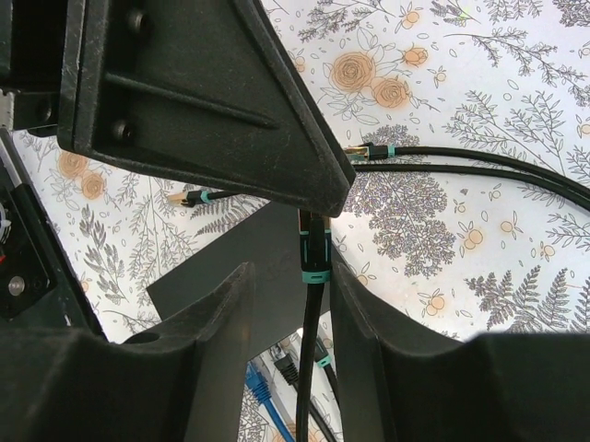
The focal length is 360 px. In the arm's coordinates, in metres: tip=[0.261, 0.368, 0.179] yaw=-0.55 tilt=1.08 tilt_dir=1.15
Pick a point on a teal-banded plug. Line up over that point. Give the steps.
Teal-banded plug: pixel (365, 152)
Spot straight below the gripper: (338, 283)
Offset right in the image: about 0.026 m
Offset up in the image: about 0.110 m
Image right, in the arm's axes = (cos(yaw), sin(yaw)) = (cos(-0.55), sin(-0.55)) = (0.853, -0.523)
Image up, in the arm's axes = (-sin(yaw), cos(yaw)) = (0.523, 0.853)
Move = offset right * image right + offset up * image up = 0.026 * (0.853, -0.523) + 0.110 * (0.523, 0.853) = (0.080, 0.080) m
New position = tip + move = (0.261, 0.368) + (0.080, 0.080) = (0.341, 0.448) m
Distance to move = sqrt(0.080^2 + 0.080^2) = 0.113 m
Lined up to begin with (within 0.02 m)? 0.113 >= 0.02, so no
